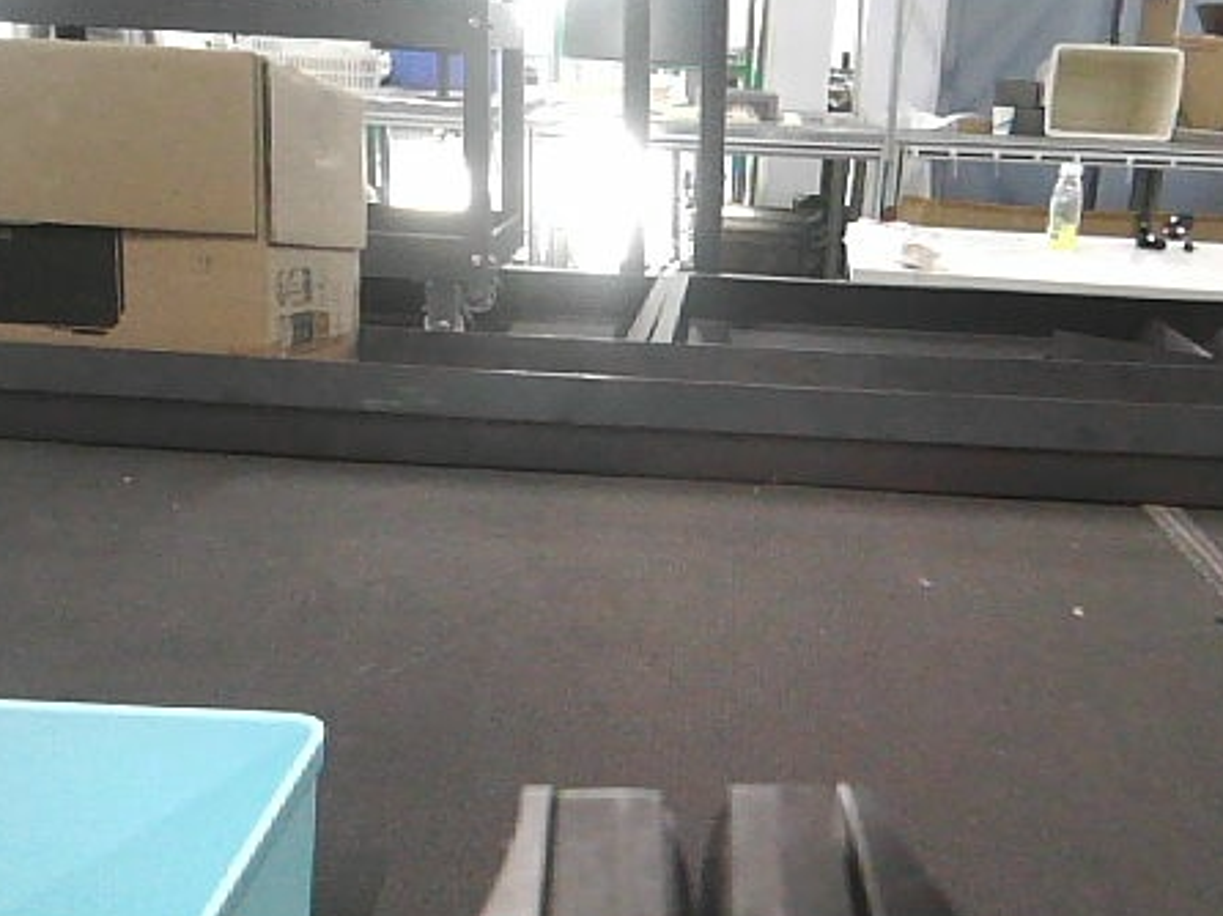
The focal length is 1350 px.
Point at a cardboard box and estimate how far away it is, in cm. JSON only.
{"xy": [9, 187], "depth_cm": 99.1}
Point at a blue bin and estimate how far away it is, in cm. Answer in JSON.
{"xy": [64, 887], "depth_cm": 49.9}
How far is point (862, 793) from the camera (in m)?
0.623
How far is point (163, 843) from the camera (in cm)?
49.5
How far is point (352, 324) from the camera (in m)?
1.262
